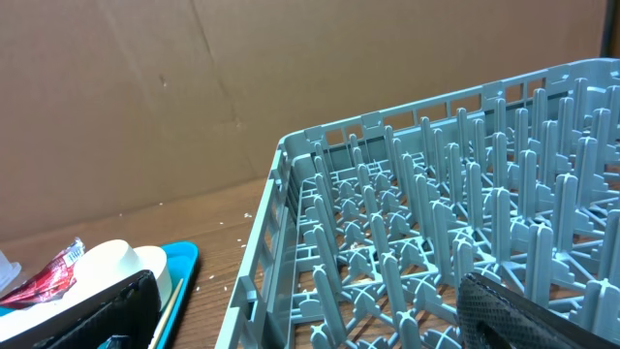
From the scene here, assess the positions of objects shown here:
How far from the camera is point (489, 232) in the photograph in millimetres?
331

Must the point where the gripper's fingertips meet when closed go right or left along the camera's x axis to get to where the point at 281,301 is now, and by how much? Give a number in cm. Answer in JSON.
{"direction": "left", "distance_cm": 2.3}

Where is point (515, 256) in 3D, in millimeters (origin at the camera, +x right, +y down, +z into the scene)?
(198, 79, 296)

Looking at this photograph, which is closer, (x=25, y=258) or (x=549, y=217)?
(x=549, y=217)

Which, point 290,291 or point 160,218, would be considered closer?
point 290,291

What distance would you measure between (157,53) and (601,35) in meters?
0.761

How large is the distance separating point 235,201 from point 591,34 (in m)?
0.686

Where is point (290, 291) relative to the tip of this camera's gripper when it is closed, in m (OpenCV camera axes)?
(-0.017, 0.086, 0.226)

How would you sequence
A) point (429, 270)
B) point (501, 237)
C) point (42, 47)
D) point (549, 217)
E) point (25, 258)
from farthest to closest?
1. point (25, 258)
2. point (42, 47)
3. point (549, 217)
4. point (429, 270)
5. point (501, 237)

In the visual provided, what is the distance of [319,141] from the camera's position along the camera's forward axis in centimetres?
51.5

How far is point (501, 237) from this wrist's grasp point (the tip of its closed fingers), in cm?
26.1

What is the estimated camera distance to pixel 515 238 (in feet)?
1.003

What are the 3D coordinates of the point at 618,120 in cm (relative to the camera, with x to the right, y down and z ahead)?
(37.8, -6.4, 37.9)

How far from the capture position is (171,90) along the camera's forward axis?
22.36 inches

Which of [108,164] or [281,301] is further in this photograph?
[108,164]

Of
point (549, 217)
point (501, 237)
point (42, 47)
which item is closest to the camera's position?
point (501, 237)

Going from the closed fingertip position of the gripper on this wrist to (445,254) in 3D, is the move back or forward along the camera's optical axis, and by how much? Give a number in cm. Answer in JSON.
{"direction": "forward", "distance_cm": 19.5}

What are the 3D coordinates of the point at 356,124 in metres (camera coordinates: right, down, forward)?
(0.078, -0.077, 0.502)

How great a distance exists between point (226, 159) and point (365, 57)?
32.7 centimetres

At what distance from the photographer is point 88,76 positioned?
1.820 feet

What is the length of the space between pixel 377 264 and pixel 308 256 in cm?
8.6

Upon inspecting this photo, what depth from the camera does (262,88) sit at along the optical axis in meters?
0.568

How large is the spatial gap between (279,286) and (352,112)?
0.388m

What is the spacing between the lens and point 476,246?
0.324 metres

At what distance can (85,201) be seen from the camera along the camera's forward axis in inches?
26.59

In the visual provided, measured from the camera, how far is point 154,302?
93mm

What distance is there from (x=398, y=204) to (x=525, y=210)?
0.453 ft
